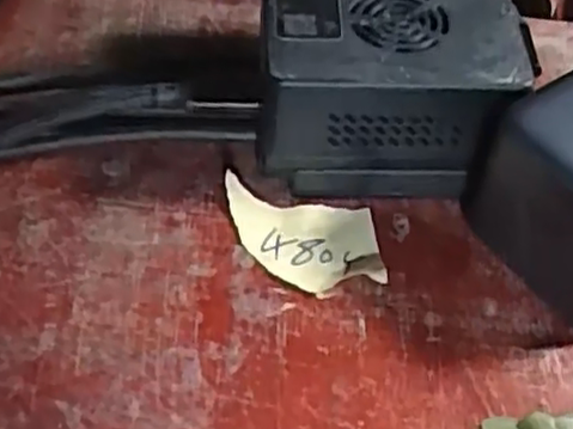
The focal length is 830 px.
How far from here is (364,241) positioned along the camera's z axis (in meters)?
0.251

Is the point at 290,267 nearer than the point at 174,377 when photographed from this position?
No

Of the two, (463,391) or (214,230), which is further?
(214,230)

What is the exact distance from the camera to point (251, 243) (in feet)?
0.821

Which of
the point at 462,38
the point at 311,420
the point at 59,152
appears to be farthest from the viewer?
the point at 59,152

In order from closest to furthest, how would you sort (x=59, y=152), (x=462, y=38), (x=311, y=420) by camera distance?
(x=311, y=420) → (x=462, y=38) → (x=59, y=152)

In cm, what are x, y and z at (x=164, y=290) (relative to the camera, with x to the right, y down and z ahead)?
(-3.4, 2.2, 24.0)

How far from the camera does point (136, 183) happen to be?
264 millimetres

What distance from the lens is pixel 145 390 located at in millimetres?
220

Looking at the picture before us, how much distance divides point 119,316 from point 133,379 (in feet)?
0.064

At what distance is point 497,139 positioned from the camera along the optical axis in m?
0.232

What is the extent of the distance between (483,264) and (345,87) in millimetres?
69

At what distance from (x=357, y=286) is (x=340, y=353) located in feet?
0.068

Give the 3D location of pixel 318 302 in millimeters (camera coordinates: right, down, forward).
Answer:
(9, 25, 237)

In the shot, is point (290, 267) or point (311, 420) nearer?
point (311, 420)

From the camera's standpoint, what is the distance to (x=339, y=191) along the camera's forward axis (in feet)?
0.854

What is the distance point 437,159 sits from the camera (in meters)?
0.250

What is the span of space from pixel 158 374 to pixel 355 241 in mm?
69

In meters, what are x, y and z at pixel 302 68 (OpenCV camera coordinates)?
(0.004, -0.040, 0.227)

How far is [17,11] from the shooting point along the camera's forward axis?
31.4 centimetres

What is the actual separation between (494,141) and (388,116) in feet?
0.103

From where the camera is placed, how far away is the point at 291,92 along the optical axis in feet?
0.743

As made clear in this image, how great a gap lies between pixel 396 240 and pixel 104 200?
90 millimetres
